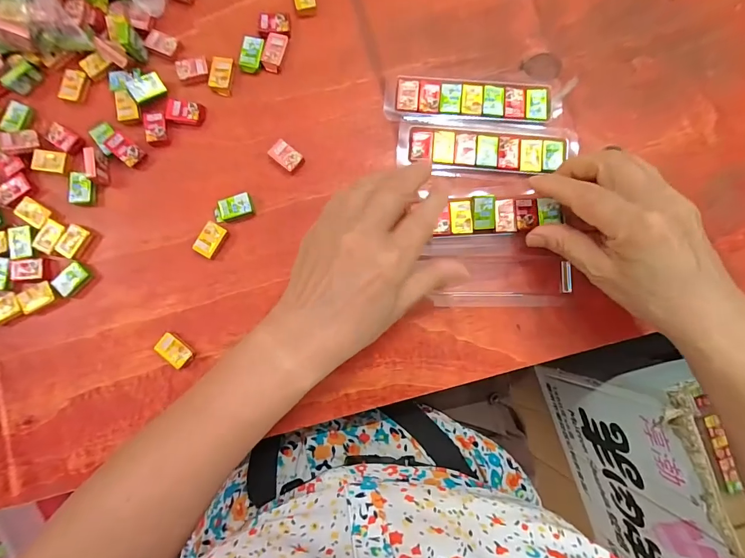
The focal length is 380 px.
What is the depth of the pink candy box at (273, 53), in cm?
30.8
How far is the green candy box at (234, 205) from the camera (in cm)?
29.8
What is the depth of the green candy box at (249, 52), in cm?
30.7
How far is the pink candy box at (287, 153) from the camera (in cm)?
30.1
